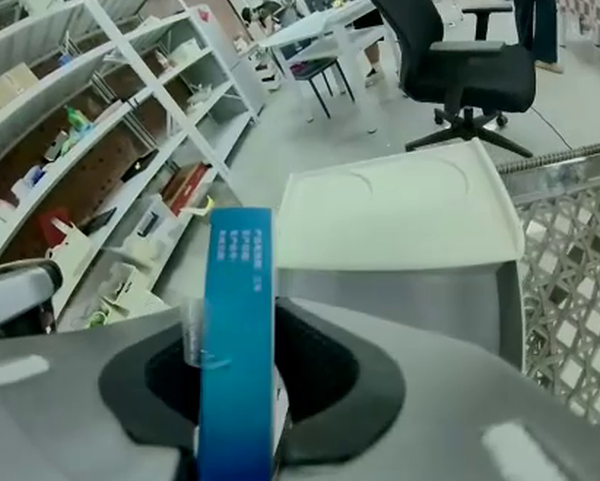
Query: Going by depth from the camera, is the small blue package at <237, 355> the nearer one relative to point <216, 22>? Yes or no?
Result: Yes.
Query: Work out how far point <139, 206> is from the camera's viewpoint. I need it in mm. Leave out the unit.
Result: 1194
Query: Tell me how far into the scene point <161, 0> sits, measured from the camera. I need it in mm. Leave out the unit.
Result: 1096
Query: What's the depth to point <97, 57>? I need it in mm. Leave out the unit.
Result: 693
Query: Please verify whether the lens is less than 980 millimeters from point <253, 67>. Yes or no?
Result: No.
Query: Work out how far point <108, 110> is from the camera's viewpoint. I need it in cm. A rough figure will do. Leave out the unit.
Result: 85
